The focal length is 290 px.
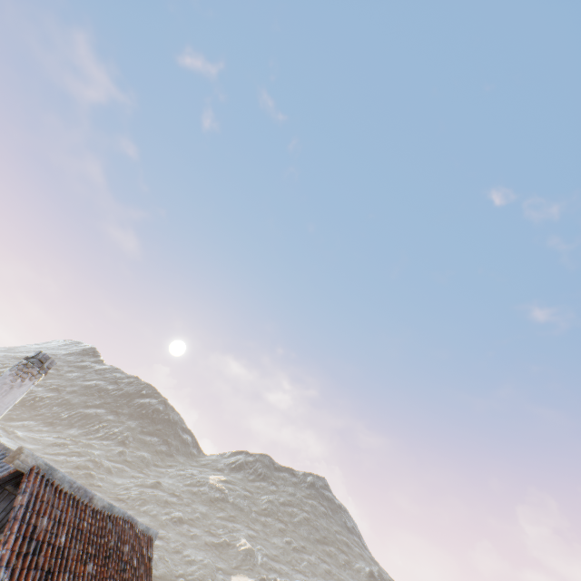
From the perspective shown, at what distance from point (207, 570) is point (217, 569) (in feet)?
9.57

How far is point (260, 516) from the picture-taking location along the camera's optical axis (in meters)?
71.6

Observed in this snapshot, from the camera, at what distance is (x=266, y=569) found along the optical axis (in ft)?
163

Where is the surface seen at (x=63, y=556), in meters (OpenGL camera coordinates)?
(-4.96, -5.81, -6.33)

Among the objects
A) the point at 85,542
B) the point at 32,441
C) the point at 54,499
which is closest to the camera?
the point at 54,499

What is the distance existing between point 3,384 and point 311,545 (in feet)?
287

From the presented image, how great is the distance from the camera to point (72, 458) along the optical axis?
191 feet

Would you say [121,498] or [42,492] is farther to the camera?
[121,498]

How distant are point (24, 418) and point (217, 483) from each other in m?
51.9

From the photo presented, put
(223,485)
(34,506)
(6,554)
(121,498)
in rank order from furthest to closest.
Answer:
1. (223,485)
2. (121,498)
3. (34,506)
4. (6,554)

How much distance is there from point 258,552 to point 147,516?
21434 mm

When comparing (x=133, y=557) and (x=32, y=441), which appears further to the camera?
(x=32, y=441)

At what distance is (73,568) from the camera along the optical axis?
21.7 ft

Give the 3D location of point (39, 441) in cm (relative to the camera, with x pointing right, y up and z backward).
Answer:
(-5341, -3216, -6181)

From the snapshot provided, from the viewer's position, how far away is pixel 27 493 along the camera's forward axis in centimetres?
571

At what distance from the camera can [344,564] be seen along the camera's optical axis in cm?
6881

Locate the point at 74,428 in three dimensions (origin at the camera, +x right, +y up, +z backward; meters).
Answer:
(-57.43, -36.63, -77.38)

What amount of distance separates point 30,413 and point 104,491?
138 ft

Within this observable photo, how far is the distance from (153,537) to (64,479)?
21.8ft

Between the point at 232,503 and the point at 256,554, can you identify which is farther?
the point at 232,503

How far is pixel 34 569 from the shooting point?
5582 mm

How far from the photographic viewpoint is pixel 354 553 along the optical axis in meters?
78.8

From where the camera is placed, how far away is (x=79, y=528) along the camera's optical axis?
7.03 meters
